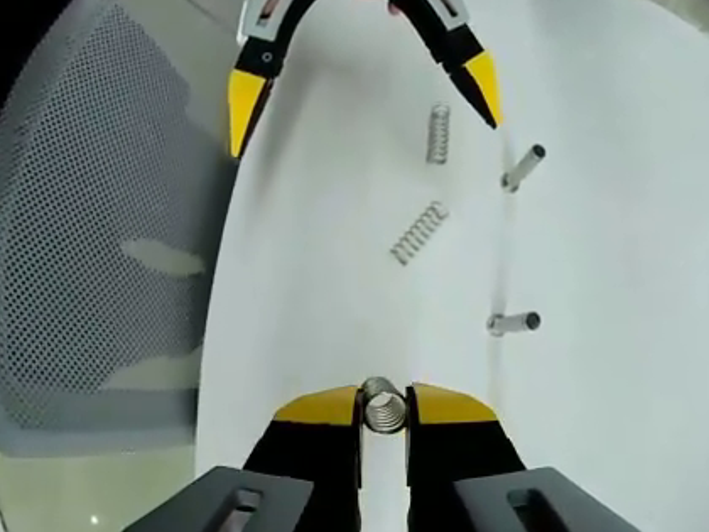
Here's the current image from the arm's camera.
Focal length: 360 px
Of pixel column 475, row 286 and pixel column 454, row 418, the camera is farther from pixel column 475, row 286.
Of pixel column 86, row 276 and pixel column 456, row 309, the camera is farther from pixel column 456, row 309.
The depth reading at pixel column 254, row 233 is 10.3 in.
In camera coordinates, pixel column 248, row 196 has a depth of 10.5 in.
